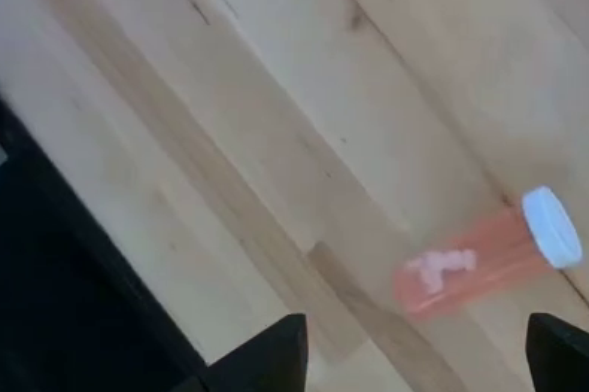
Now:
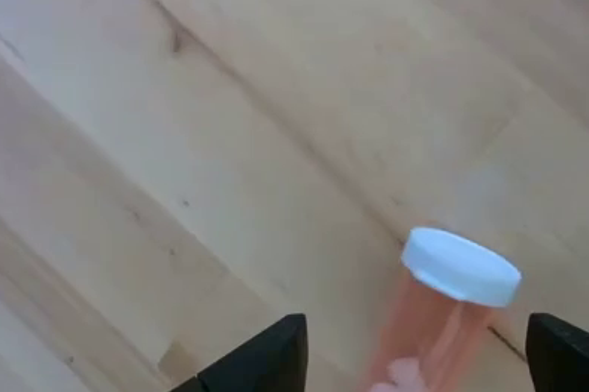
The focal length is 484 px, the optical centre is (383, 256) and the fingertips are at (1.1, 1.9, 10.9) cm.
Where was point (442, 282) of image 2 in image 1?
[534, 230]
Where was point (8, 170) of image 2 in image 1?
[214, 95]
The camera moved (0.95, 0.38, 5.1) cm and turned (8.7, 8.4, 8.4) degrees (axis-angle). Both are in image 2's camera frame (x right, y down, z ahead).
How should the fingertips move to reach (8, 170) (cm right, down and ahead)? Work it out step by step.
In image 1: (214, 95)
Lens distortion: small
With the camera's turn undone = (214, 95) rotated by (-8.7, -8.4, -8.4) degrees = (120, 197)
Shift in x = 120 - 8 = 112 px
Pixels from centre = 120 - 383 = -263 px
Depth = (focal length * move right - pixels from centre * move ahead) / shift = (484 * 0.95 - (-263) * 5.1) / 112 = (459.8 - (-1341.3)) / 112 = 1801.1 / 112 = 16.1 cm
Right of the camera ~ -12.7 cm
Down from the camera ~ -2.9 cm
Offset = (right, down, depth) - fingertips = (-12.7, -2.9, 16.1) - (1.1, 1.9, 10.9) = (-13.8, -4.8, 5.2) cm
Would the fingertips close on that exact spot? no
